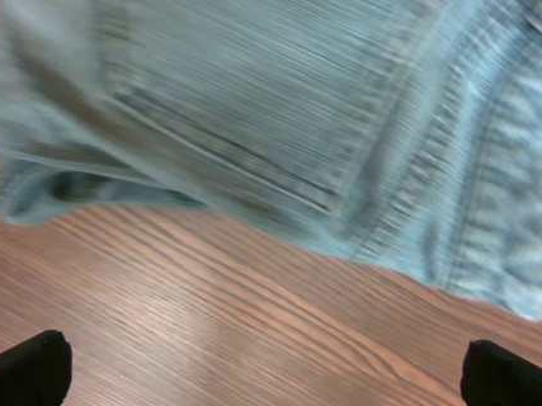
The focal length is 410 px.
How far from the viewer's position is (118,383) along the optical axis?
0.895ft

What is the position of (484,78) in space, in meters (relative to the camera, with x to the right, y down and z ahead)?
(0.108, -0.064, 0.210)

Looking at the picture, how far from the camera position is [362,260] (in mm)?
243

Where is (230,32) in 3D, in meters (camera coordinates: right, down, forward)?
(-0.020, -0.084, 0.204)

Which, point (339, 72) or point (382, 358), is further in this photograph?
point (382, 358)

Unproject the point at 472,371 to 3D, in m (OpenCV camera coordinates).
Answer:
(0.045, 0.038, 0.091)

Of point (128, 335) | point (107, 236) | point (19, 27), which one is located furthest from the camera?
point (128, 335)

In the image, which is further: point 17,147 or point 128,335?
point 128,335

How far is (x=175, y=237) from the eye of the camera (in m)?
0.24

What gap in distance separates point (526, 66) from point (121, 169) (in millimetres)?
218

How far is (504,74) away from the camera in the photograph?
0.21 meters

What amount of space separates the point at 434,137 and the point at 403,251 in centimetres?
6.7

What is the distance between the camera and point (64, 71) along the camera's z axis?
21.1 centimetres

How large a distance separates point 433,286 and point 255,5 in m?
0.19

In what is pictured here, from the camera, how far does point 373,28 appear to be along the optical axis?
0.20m

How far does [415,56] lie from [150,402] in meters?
0.27

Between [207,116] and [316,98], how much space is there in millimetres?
58

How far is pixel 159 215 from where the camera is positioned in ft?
0.77

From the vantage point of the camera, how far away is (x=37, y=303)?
9.98 inches

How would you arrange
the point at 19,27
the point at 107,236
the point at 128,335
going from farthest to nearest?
the point at 128,335, the point at 107,236, the point at 19,27

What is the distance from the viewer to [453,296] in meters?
0.25

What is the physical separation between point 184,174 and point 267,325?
0.11m

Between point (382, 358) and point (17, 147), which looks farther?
point (382, 358)
